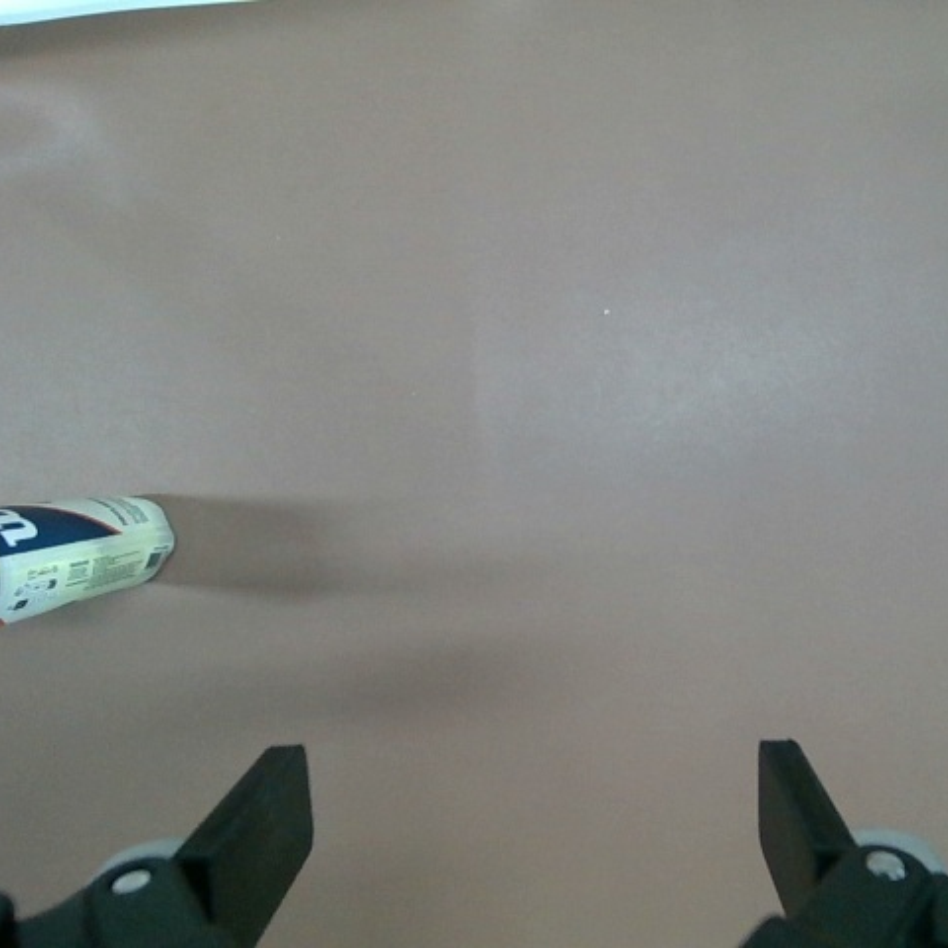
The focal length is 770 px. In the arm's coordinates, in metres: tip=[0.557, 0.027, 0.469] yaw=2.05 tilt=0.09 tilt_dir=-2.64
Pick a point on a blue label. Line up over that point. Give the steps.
Blue label: at (16, 532)
Going straight down, the gripper lands at: (568, 536)
Offset right in the picture ~ -0.331 m
Offset up in the picture ~ 0.023 m
Picture right, in the arm's axes = (cos(yaw), sin(yaw)) = (cos(2.05), sin(2.05)) = (-0.461, 0.887)
Picture up, in the arm's axes = (-sin(yaw), cos(yaw)) = (-0.887, -0.461)
Move = offset right * picture right + offset up * picture up = -0.331 * (-0.461, 0.887) + 0.023 * (-0.887, -0.461) = (0.132, -0.304) m
Goal = tip + move = (0.557, 0.027) + (0.132, -0.304) = (0.689, -0.277) m
Distance to move = sqrt(0.132**2 + (-0.304)**2) = 0.331 m
Lined up to begin with (within 0.02 m)? 0.331 >= 0.02, so no
